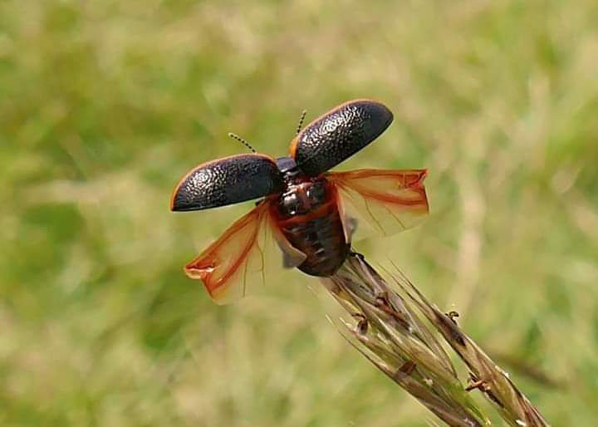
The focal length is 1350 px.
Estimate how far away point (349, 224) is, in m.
0.082
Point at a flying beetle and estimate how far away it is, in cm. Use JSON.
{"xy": [300, 201], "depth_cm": 8.1}
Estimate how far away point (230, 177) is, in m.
0.080
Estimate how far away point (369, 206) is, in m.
0.084
